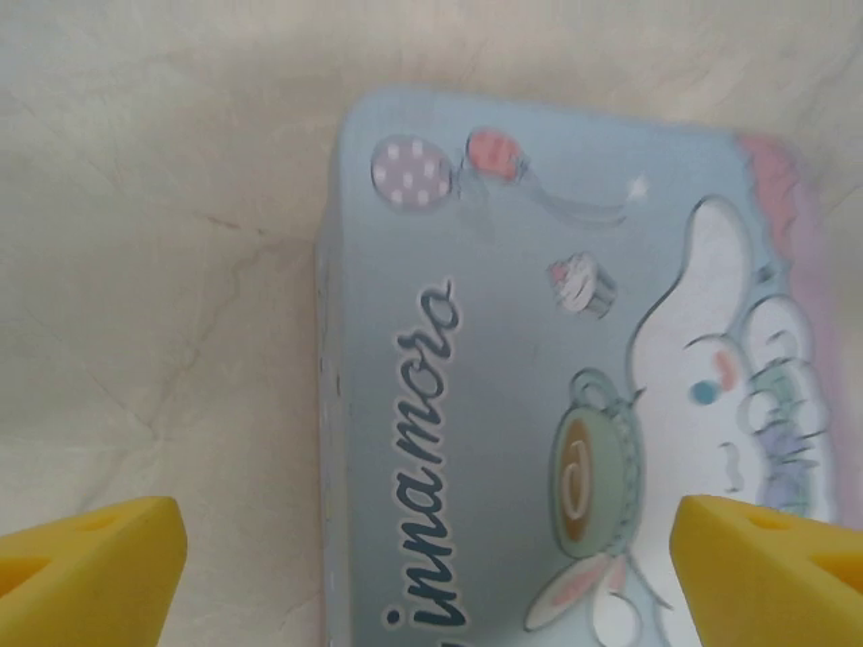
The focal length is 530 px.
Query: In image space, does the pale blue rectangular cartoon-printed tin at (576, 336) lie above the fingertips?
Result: yes
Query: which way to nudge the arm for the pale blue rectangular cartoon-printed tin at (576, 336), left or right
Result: right
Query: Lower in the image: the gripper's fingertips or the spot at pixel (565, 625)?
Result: the spot at pixel (565, 625)
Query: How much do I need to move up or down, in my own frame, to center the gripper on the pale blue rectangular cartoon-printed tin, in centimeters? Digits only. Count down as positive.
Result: -2.1
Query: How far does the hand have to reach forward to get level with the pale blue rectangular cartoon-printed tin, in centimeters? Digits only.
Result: 3.2
